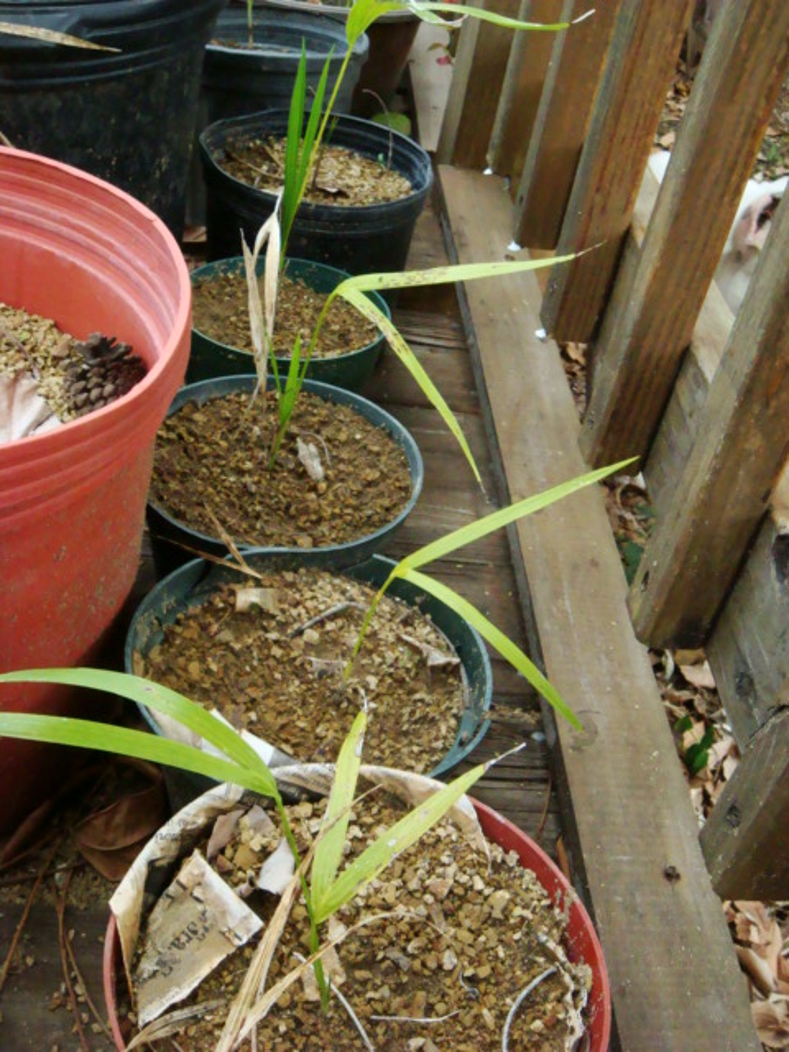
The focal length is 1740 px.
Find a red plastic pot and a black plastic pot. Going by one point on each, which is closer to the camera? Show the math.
Red plastic pot: pixel (548, 880), depth ≈ 60.5 cm
Black plastic pot: pixel (372, 574), depth ≈ 74.2 cm
Comparison: 60.5 < 74.2
Closer: red plastic pot
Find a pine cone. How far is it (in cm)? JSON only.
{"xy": [102, 373], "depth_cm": 66.0}
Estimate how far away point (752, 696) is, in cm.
63.8
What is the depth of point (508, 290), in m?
0.981
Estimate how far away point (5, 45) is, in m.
0.746
